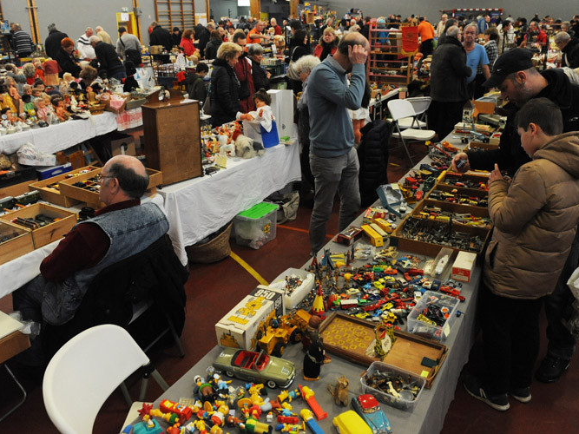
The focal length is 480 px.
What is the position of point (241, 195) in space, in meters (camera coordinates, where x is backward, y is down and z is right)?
(-4.46, -0.20, -0.44)

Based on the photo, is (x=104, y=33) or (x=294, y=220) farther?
(x=104, y=33)

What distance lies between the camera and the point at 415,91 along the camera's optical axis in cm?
861

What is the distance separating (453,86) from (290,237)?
307cm

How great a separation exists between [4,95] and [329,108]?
4.07 m

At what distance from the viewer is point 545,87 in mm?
2651

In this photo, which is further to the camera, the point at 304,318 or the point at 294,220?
the point at 294,220

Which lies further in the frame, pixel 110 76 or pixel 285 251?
pixel 110 76

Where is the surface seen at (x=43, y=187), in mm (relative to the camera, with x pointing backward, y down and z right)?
(-3409, -208, -1757)

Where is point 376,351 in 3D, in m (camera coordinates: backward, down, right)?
(-1.91, 0.53, 0.34)

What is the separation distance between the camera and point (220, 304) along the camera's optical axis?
3.70 meters

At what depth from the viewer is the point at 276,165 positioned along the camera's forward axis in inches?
193

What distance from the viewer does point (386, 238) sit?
292 centimetres

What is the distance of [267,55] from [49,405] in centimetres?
1056

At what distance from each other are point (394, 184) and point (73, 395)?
2579 millimetres

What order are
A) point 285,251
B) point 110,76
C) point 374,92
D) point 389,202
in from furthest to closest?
point 110,76, point 374,92, point 285,251, point 389,202

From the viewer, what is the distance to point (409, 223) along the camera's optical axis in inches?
118

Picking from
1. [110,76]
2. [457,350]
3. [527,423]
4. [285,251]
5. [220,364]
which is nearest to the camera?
[220,364]

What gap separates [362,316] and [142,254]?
1.19 m

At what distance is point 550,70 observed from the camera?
2.66 meters

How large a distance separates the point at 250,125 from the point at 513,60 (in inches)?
102

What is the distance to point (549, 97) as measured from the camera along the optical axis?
2.62 metres

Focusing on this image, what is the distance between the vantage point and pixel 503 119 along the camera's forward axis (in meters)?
5.26
